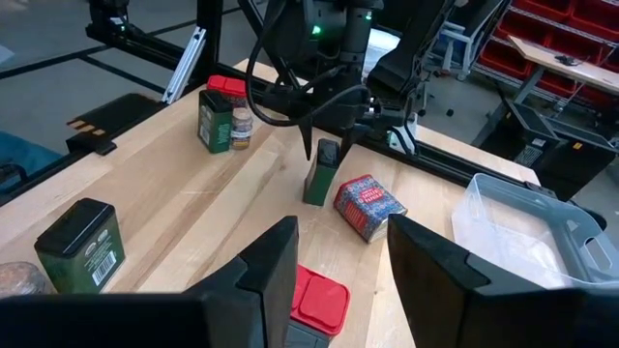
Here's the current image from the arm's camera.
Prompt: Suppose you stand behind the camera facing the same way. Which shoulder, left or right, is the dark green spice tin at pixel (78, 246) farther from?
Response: right

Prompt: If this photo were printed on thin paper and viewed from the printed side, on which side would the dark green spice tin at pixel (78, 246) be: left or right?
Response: left

